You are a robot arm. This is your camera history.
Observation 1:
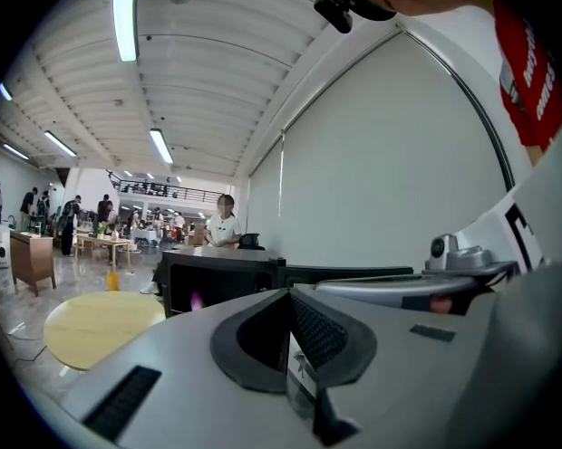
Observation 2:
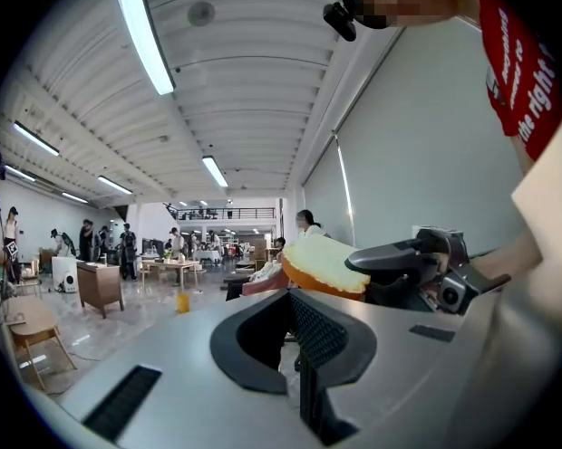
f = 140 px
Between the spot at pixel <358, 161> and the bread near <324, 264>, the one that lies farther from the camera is the spot at pixel <358, 161>.
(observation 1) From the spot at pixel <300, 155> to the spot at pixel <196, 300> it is 144 cm.
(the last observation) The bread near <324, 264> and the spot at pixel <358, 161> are 151 cm apart.
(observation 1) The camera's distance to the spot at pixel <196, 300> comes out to 35 cm.
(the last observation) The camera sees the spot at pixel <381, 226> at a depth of 102 cm.
